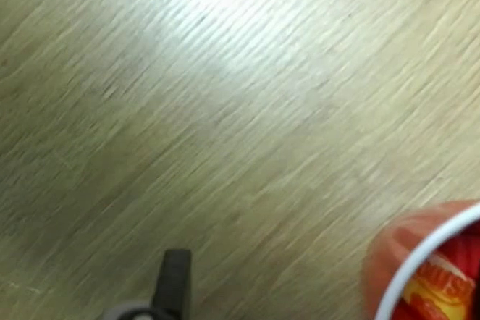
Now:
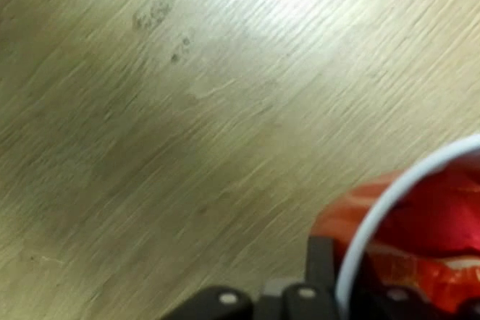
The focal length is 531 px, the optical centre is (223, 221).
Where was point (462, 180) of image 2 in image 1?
moved
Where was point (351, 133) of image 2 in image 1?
[429, 116]
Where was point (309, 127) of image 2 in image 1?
[376, 107]
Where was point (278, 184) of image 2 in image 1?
[334, 181]
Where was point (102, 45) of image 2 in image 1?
[105, 0]
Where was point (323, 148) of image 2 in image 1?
[393, 134]
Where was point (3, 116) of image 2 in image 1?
out of view
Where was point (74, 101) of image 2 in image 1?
[65, 74]
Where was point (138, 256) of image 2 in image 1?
[145, 280]
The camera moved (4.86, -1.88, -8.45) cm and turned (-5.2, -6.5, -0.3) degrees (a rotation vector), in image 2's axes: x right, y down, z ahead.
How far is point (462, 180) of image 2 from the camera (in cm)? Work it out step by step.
In image 1: it moved, so can't triangulate
Estimated depth ≈ 16.4 cm
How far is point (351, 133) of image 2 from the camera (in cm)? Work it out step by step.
In image 1: (429, 116)
Lens distortion: small
Corrected for the turn = (429, 116) rotated by (5.2, 6.5, 0.3) degrees = (508, 59)
Shift in x = 508 − 351 = 157 px
Pixels from centre = 508 − 223 = 285 px
Depth = (focal length × move right − pixels from centre × move ahead) / shift = (531 × 4.86 − 285 × (-8.45)) / 157 = (2580.66 − (-2408.25)) / 157 = 4988.91 / 157 = 31.8 cm
